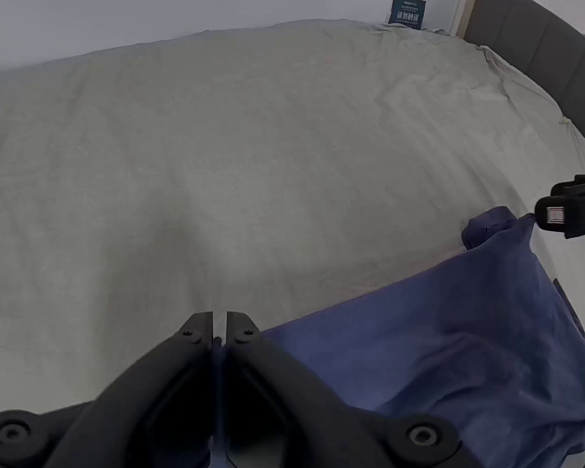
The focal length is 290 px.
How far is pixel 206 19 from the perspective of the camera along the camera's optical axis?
0.605 meters

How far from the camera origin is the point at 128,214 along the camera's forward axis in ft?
0.903

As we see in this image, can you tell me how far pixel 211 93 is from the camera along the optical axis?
1.382 ft

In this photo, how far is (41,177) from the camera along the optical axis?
0.890 feet

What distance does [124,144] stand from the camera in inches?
12.90

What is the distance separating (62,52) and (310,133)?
69.7 cm

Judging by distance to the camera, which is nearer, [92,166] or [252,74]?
[92,166]

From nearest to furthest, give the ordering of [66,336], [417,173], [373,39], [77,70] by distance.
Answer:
[66,336] → [417,173] → [77,70] → [373,39]

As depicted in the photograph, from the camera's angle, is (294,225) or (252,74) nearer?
(294,225)

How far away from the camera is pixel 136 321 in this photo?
0.223 m

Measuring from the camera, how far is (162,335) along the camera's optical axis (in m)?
0.222

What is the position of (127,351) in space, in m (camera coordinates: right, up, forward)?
(-0.131, -0.105, 0.207)

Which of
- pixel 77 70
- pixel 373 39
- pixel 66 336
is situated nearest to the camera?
pixel 66 336

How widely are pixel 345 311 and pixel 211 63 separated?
509 millimetres

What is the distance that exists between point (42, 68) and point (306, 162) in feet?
2.166

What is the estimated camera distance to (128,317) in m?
0.222

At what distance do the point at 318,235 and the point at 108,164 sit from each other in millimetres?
269

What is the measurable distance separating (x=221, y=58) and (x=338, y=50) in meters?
0.281

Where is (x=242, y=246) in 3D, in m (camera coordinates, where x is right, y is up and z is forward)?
(-0.049, -0.012, 0.284)

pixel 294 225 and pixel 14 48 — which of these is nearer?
pixel 294 225

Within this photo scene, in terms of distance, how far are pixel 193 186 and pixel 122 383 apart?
27.7 centimetres

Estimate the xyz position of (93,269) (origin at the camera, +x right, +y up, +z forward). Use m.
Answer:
(-0.187, -0.041, 0.234)

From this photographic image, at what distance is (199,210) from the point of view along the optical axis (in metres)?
0.296
